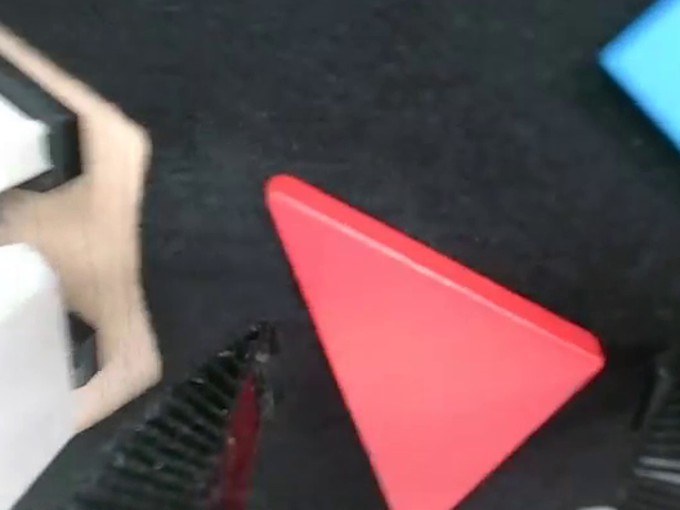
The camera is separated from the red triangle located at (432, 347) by 12 centimetres.
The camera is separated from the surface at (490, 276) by 12 centimetres.
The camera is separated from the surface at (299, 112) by 11 centimetres.
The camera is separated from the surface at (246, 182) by 11 centimetres.
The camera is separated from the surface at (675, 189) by 10 centimetres.
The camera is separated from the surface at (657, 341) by 12 centimetres.
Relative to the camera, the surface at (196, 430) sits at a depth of 10 centimetres.
